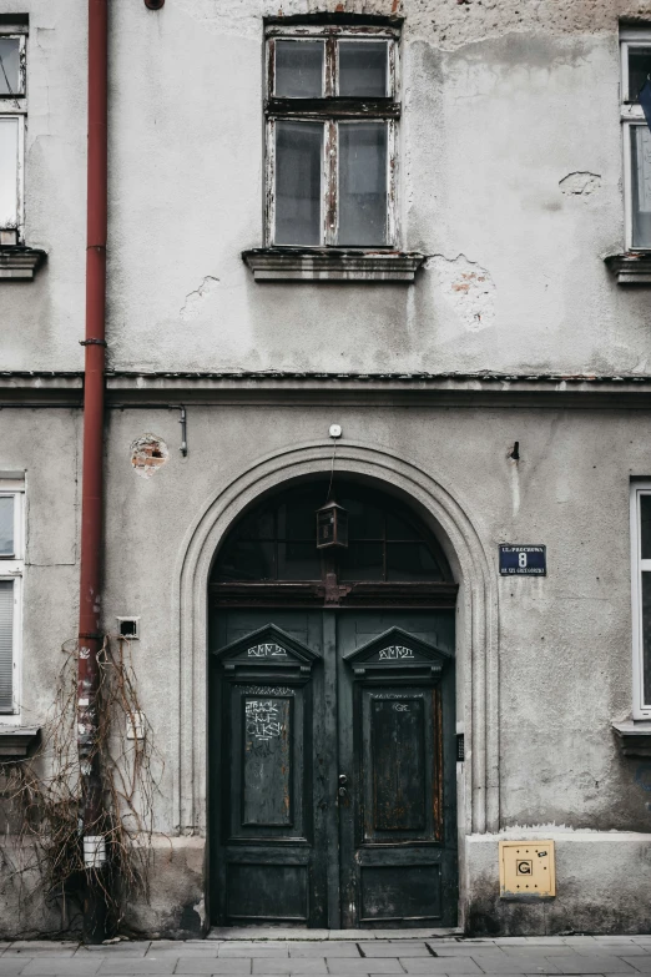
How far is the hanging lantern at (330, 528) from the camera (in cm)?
852.3
